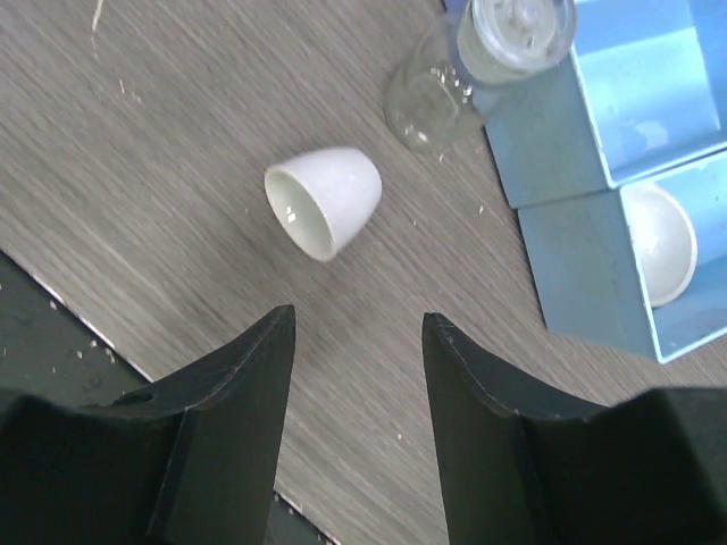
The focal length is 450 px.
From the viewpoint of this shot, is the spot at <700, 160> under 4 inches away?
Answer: No
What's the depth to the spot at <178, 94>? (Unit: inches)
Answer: 7.8 inches
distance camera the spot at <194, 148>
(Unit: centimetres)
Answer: 20.0 centimetres
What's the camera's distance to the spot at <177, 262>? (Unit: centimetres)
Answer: 19.7 centimetres
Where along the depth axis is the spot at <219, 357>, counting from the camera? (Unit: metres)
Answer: 0.102 metres
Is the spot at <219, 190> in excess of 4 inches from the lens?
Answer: Yes
